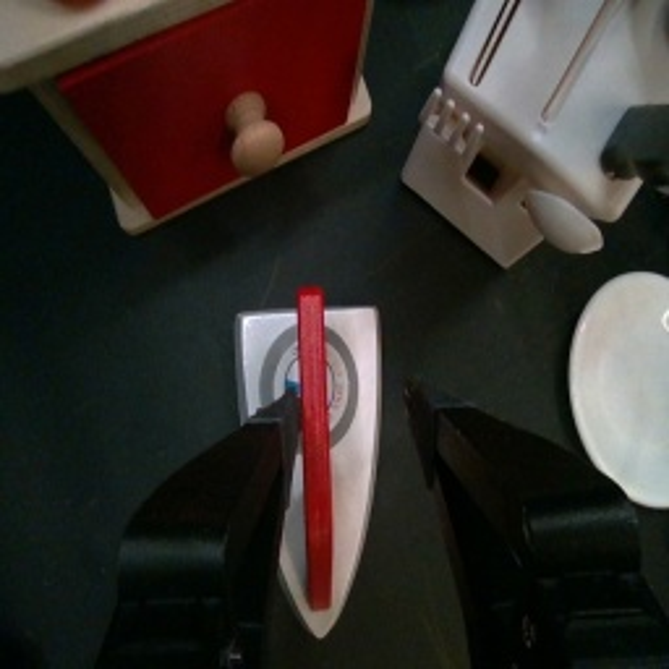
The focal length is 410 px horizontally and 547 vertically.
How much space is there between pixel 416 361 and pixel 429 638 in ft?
0.407

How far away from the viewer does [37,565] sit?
227 millimetres

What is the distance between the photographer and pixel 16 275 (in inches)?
9.76

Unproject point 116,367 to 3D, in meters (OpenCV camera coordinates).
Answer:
(-0.132, 0.013, 0.245)

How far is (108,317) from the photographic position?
249mm

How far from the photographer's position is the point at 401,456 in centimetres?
25.2

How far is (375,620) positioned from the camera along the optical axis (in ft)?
0.788

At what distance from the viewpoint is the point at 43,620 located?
224mm

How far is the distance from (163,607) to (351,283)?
0.209m

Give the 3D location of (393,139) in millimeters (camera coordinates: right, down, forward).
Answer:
(39, -102, 280)

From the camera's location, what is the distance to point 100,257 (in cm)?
25.3

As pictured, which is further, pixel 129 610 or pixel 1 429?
pixel 1 429

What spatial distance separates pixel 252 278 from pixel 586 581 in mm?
220

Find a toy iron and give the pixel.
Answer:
[309, 432]

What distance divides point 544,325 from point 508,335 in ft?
0.086

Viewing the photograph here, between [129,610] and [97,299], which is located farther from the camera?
[97,299]

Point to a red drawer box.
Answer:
(210, 105)

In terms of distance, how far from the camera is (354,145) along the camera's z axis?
0.906 ft
